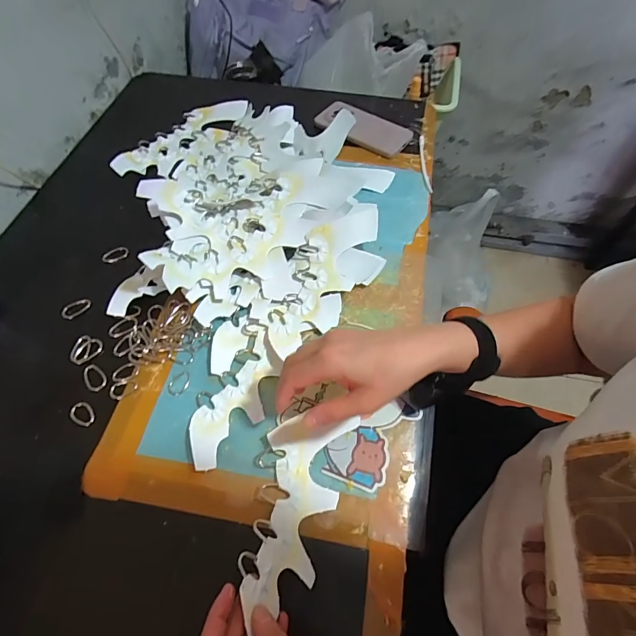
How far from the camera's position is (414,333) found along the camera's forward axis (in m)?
0.339

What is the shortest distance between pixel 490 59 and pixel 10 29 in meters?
1.150

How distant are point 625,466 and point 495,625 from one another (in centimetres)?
21.2

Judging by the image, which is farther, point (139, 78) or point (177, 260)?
point (139, 78)

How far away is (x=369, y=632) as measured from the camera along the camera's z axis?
0.320 m

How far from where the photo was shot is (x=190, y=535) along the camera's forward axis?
35.6cm

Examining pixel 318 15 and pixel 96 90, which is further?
pixel 318 15

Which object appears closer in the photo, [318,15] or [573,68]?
[318,15]

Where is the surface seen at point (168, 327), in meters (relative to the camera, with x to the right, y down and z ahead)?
(-0.180, 0.011, 0.464)

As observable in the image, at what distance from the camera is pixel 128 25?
2.387ft

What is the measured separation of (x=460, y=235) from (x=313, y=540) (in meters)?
0.940

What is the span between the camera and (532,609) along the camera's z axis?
11.90 inches

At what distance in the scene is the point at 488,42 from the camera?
106.1 centimetres

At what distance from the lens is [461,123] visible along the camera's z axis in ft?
3.901

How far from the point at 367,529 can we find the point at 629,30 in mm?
1283

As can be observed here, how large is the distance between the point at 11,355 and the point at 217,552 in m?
0.362

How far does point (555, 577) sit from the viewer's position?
9.40 inches

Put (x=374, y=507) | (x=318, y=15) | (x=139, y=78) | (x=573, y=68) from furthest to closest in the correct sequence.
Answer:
1. (x=573, y=68)
2. (x=318, y=15)
3. (x=139, y=78)
4. (x=374, y=507)

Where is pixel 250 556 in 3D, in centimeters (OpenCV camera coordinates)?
(-5.4, 19.2, 31.1)

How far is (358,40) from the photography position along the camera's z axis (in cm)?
69.6

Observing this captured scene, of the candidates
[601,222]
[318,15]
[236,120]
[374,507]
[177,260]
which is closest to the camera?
[374,507]

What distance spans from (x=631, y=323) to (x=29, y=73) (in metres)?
0.805

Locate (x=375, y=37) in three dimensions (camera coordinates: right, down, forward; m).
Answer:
(0.151, -0.739, 1.019)
